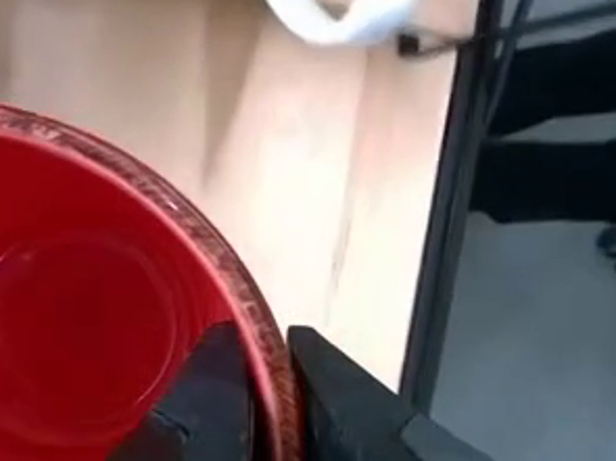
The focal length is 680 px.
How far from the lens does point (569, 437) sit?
5.274 feet

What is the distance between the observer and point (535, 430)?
5.132 feet

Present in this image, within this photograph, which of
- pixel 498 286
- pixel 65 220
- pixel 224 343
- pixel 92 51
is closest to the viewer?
pixel 224 343

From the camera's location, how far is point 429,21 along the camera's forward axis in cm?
29.7

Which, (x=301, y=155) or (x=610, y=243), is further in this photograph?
(x=610, y=243)

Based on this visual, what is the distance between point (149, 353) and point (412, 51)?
0.241m

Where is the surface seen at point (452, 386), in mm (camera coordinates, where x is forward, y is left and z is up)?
(1452, -291, -325)

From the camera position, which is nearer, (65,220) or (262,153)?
(65,220)

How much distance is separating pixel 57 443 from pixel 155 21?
0.203m

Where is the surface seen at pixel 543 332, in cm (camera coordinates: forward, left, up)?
(154.6, -50.1, -22.3)

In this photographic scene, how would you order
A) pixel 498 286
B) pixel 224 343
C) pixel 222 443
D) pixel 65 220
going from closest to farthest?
pixel 222 443 < pixel 224 343 < pixel 65 220 < pixel 498 286

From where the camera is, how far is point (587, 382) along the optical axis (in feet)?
5.292

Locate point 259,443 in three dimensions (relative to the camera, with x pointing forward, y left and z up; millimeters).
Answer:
(81, 6, -26)

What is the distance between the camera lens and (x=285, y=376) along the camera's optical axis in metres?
0.087

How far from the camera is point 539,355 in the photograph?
1546mm

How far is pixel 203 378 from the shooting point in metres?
0.082

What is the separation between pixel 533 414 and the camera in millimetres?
1557

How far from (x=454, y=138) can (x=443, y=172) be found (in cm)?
1.8

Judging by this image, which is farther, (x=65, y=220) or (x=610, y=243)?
(x=610, y=243)

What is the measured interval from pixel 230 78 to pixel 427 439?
0.257m

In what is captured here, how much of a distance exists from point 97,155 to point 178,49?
22.9cm

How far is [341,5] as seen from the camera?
282mm

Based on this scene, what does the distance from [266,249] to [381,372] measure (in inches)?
3.65
